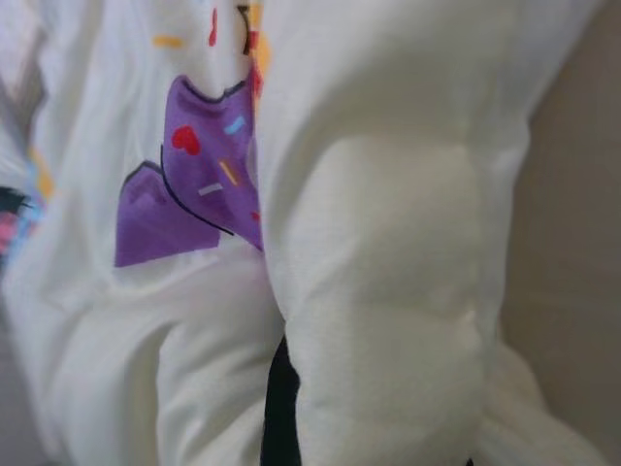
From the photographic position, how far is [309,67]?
9.4 centimetres

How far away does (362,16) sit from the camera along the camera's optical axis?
9.5cm

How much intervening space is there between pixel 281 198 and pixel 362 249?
2.6 centimetres

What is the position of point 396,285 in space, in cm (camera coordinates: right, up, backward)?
(2.0, -1.3, -9.2)

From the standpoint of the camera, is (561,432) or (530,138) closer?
(561,432)

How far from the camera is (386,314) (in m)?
0.092

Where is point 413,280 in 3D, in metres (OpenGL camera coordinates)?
(0.024, -0.011, -0.093)

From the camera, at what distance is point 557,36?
0.103 metres

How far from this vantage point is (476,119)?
0.105 metres

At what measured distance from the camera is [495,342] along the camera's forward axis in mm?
107

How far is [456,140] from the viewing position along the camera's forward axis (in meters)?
0.104

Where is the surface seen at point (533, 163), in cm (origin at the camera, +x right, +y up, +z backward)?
(6.3, 1.9, -11.1)

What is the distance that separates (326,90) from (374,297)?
49mm

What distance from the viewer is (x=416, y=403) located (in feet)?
0.285

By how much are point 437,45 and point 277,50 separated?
0.130 ft

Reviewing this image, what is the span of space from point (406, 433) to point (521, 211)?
0.075m

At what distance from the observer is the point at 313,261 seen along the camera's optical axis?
97 mm

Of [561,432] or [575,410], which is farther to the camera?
[575,410]

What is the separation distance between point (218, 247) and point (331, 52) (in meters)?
0.062

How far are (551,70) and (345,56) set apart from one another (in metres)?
0.061
